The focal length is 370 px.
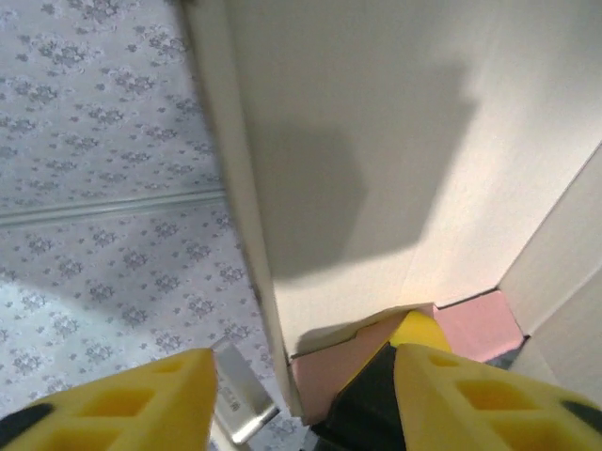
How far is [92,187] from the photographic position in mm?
733

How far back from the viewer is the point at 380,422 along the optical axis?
156mm

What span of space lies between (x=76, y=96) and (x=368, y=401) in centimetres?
55.9

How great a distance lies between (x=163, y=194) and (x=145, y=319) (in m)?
0.261

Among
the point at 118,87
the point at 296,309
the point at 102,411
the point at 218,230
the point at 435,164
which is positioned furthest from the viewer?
the point at 218,230

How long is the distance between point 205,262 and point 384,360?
636 mm

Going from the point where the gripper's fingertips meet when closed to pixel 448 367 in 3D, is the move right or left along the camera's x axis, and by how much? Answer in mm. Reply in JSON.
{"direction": "right", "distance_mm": 30}

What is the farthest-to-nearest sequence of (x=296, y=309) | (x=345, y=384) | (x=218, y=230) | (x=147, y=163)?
1. (x=218, y=230)
2. (x=147, y=163)
3. (x=345, y=384)
4. (x=296, y=309)

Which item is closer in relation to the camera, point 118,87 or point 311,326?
point 311,326

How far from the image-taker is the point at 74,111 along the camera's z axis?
538 millimetres

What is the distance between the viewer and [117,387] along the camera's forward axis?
7.2 centimetres

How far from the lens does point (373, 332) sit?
0.180 metres

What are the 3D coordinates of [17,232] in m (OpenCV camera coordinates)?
(-0.603, 0.014, 0.769)

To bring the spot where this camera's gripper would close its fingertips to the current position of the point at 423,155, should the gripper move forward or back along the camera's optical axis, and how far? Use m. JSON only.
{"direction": "forward", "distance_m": 0.017}

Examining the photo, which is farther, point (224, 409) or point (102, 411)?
point (224, 409)

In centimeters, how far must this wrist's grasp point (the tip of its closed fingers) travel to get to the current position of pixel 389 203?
5.8

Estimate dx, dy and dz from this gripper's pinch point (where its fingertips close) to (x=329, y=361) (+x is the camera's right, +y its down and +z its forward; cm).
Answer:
(1.2, 2.8, 7.9)

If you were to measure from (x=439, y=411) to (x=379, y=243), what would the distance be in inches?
2.96

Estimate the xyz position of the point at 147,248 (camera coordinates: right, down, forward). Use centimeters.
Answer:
(-32.4, 4.7, 76.5)

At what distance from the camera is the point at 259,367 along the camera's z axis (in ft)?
2.237

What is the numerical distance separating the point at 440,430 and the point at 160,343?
719mm

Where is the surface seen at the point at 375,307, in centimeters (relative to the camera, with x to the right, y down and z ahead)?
(3.4, 3.8, 17.2)

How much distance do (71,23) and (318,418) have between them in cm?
48.7

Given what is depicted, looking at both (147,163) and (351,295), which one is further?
(147,163)

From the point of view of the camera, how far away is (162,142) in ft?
2.085

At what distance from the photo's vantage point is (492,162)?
4.88 inches

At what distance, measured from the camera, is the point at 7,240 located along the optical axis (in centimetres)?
76.3
